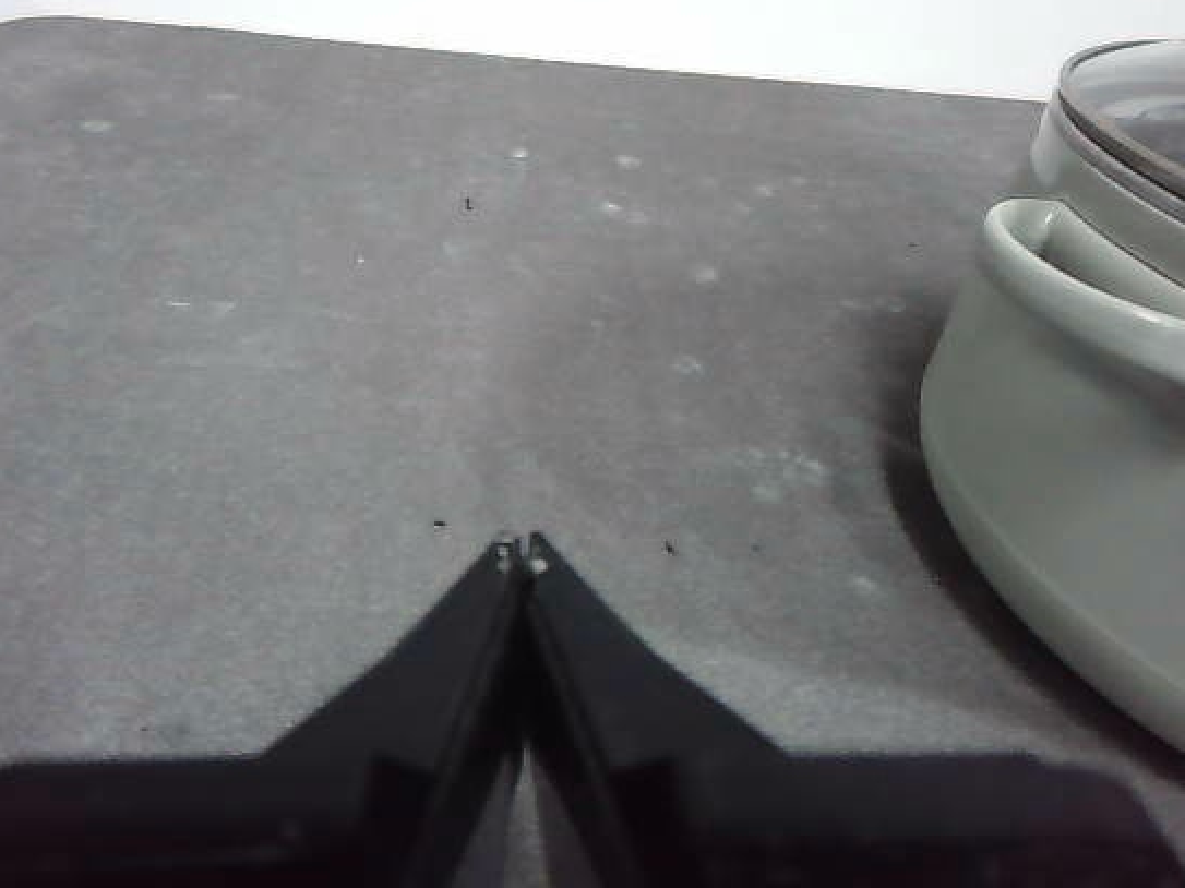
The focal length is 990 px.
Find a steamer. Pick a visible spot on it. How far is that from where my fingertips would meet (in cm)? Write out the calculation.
Where the fingertips would meet: at (519, 565), depth ≈ 13.3 cm
Steamer: at (1081, 430), depth ≈ 24.2 cm
Forward = object depth - fingertip depth = 24.2 - 13.3 = 10.9 cm
Right of the fingertips ≈ 13.7 cm
Down from the fingertips ≈ -1.1 cm
Distance = sqrt(forward^2 + right^2 + down^2) = sqrt(10.9^2 + 13.7^2 + (-1.1)^2) = 17.5 cm
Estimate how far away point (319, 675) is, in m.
0.261
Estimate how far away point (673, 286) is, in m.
0.464
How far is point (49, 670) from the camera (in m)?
0.254
